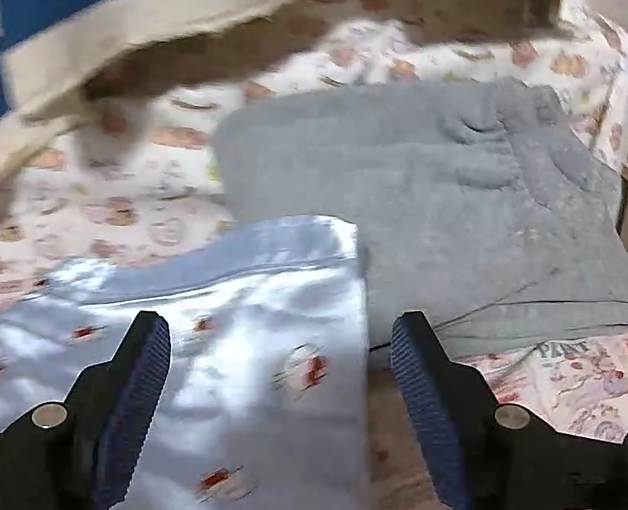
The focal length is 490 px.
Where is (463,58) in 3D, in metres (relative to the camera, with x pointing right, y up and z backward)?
(0.138, 0.173, -0.401)

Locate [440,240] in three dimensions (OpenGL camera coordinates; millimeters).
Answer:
(81, 8, -307)

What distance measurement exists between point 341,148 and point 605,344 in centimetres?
24.2

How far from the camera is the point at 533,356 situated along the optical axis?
0.289m

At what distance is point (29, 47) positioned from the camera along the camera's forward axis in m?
0.258

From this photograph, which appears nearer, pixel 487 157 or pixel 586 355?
pixel 586 355

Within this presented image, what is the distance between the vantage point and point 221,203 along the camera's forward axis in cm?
44.6

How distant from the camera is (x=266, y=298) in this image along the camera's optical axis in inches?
11.20

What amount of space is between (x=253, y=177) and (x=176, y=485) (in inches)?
8.48

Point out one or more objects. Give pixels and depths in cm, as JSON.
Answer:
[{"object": "patterned bed sheet", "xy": [44, 208], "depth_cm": 42.9}]

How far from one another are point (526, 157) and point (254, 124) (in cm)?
21.1

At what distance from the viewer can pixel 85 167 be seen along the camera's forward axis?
39.9 cm

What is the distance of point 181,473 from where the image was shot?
0.811 ft

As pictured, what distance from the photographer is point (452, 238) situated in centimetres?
30.7

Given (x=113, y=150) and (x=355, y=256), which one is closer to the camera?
(x=355, y=256)

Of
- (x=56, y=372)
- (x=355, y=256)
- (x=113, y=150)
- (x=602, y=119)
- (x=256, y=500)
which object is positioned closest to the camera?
(x=256, y=500)

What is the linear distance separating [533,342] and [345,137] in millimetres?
200

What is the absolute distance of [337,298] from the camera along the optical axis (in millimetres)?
260
